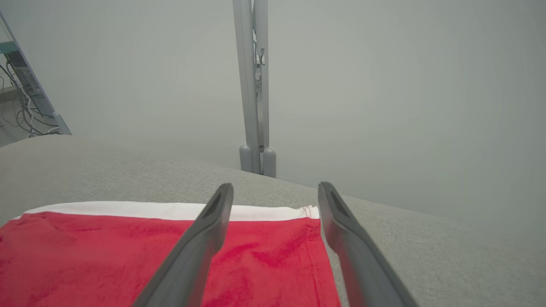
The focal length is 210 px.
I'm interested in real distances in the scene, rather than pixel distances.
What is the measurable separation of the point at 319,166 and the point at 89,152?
1.753 feet

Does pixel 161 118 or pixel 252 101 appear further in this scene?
pixel 161 118

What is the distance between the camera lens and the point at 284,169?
677 millimetres

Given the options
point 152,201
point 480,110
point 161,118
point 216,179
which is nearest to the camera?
point 152,201

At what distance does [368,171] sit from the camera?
21.84 inches

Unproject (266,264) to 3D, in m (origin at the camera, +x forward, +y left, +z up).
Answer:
(0.201, 0.007, -0.091)

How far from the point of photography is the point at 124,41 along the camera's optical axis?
0.614m

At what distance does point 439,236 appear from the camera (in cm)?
23.6

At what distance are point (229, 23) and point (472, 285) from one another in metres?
0.603

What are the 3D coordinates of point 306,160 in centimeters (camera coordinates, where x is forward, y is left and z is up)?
(62.2, -9.7, 2.8)

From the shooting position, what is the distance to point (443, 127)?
427mm

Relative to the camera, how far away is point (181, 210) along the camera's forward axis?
253mm

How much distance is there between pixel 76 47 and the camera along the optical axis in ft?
2.323

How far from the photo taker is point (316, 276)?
0.619 ft

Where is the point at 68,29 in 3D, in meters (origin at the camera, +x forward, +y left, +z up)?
(0.674, 0.703, 0.484)

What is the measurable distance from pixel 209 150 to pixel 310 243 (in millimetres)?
600

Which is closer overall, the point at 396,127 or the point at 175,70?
the point at 396,127

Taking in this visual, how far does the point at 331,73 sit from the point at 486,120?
0.316m

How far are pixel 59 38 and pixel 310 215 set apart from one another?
1.087 meters

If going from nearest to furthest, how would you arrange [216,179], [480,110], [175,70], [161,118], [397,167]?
1. [216,179]
2. [480,110]
3. [397,167]
4. [175,70]
5. [161,118]

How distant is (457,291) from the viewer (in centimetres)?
17.9

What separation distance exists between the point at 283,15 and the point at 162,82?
0.430 metres

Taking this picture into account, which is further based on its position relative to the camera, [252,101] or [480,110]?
[252,101]
